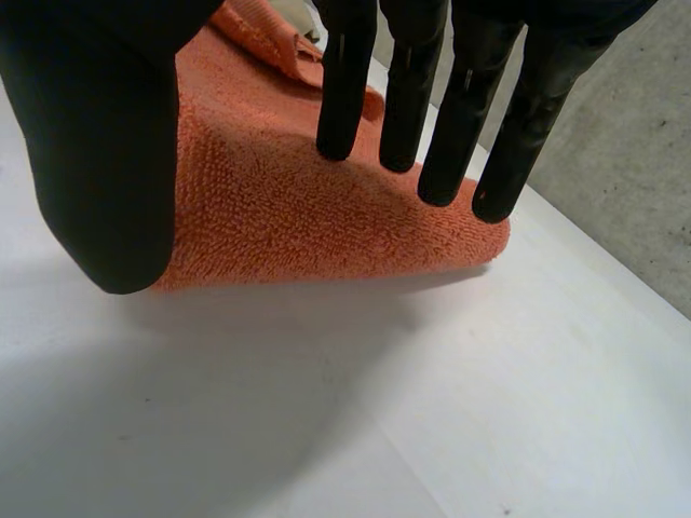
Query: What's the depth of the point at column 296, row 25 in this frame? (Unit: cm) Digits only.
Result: 43.0
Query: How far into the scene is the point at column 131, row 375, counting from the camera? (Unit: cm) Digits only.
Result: 10.6
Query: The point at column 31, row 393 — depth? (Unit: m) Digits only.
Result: 0.093
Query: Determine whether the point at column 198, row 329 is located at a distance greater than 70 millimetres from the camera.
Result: yes
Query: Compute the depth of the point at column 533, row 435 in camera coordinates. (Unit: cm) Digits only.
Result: 17.0
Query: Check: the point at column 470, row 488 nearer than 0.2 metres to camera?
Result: yes
